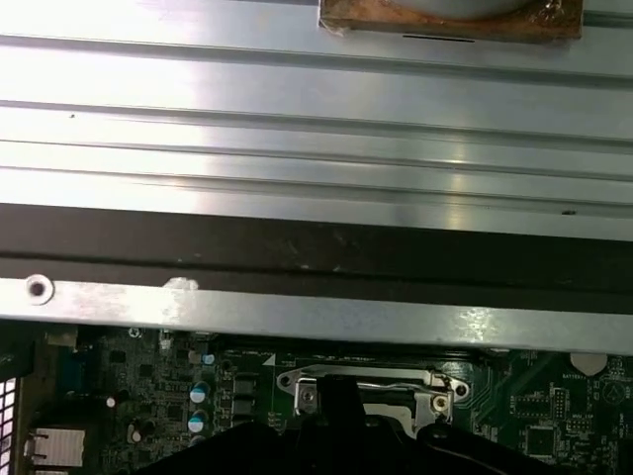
Query: Tell me the distance from the viewpoint to the spot at pixel x=560, y=26. Round it.
Result: 23 cm
Query: Tell me the distance from the viewpoint to the spot at pixel x=286, y=85. Round it.
Result: 24 cm
Query: Tell me the distance from the viewpoint to the spot at pixel x=154, y=370. Round it.
Result: 21 cm
Query: Tell me the distance from the viewpoint to the spot at pixel x=469, y=163. Round it.
Result: 24 cm
Query: Tell me the distance from the viewpoint to the spot at pixel x=63, y=138. Round it.
Result: 24 cm
Query: Tell me the distance from the viewpoint to the spot at pixel x=89, y=383. Round it.
Result: 21 cm
